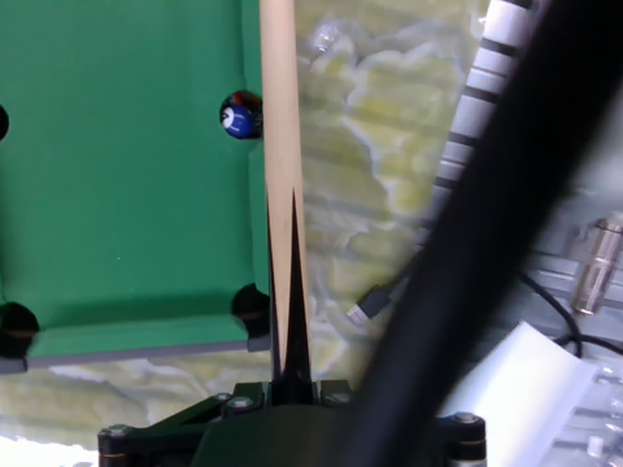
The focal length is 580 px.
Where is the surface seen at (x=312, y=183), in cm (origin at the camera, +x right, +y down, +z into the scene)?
(0.1, -4.3, 50.1)

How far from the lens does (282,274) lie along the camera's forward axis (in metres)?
0.165

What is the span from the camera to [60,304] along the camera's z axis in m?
0.427

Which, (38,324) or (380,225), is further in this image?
(380,225)

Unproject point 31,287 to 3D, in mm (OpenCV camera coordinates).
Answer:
(-202, 39, 419)

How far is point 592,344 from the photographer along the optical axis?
59.8 cm

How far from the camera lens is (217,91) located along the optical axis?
0.412 meters

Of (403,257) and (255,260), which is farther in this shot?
(403,257)

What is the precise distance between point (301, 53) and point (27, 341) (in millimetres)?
305

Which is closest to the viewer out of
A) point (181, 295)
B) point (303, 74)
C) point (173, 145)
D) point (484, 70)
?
point (173, 145)

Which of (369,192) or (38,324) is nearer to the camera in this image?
(38,324)

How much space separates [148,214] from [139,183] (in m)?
0.024

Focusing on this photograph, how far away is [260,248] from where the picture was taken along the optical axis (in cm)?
43.3

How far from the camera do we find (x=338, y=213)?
51.4 centimetres

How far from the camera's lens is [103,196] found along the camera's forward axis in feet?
1.359

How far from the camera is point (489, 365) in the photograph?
489 millimetres

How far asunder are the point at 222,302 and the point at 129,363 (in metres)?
0.124

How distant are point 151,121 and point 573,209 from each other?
0.369 m

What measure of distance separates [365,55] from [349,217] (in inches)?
5.35

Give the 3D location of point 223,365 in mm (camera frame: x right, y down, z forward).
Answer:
(-80, 120, 531)

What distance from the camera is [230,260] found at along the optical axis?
447 mm

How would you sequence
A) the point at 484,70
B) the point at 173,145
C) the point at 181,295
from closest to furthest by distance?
the point at 173,145 → the point at 181,295 → the point at 484,70

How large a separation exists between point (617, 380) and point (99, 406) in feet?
1.692
